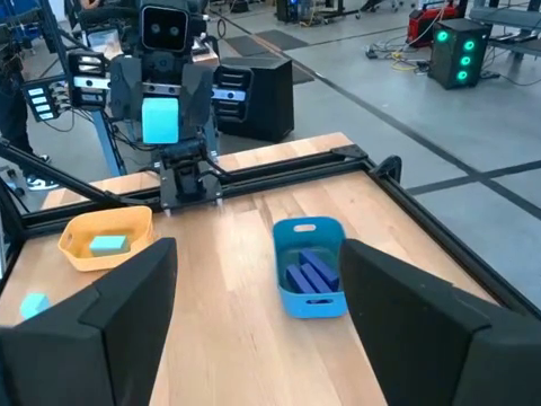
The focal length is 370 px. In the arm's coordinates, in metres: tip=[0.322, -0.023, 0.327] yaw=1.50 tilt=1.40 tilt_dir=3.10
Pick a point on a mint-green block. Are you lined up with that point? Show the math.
Mint-green block: at (160, 107)
Spot straight below the gripper: below the picture
Error right in the picture ≈ -0.063 m
Error up in the picture ≈ 0.225 m
Picture right, in the arm's axes = (cos(yaw), sin(yaw)) = (cos(1.50), sin(1.50)) = (0.071, 0.997)
Picture up, in the arm's axes = (-sin(yaw), cos(yaw)) = (-0.997, 0.071)
Move = error right × picture right + error up × picture up = -0.063 × (0.071, 0.997) + 0.225 × (-0.997, 0.071) = (-0.229, -0.047) m
Goal = tip + move = (0.322, -0.023) + (-0.229, -0.047) = (0.093, -0.070) m
Length of the move = √((-0.229)² + (-0.047)²) = 0.234 m
Lined up (within 0.02 m)? 0.234 ≥ 0.02, so no
